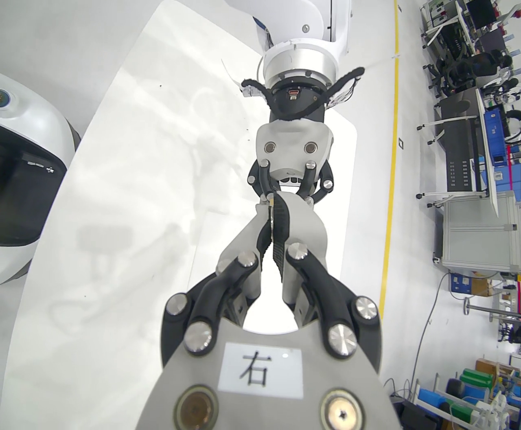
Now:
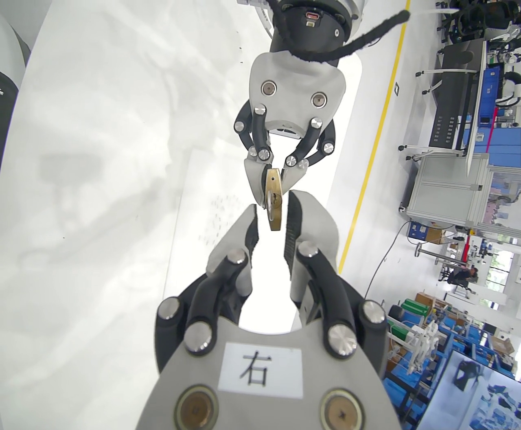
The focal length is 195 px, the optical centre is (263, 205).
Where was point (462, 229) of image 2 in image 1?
[509, 275]
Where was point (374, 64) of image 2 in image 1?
[372, 127]
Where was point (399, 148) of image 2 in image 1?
[417, 196]
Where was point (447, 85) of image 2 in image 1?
[451, 133]
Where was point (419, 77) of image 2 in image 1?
[421, 130]
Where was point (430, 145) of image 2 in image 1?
[449, 190]
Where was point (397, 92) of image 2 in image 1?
[402, 146]
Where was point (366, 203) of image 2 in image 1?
[394, 256]
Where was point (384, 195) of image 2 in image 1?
[413, 246]
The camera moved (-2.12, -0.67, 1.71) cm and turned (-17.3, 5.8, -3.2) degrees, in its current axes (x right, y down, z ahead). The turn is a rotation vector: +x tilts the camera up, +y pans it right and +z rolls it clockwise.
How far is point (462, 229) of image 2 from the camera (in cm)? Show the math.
Same point in image 1: (509, 275)
Lens distortion: too large to triangulate
Depth ≈ 236.7 cm
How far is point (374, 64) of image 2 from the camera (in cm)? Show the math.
Same point in image 1: (372, 127)
Lens distortion: too large to triangulate
Depth ≈ 181.3 cm
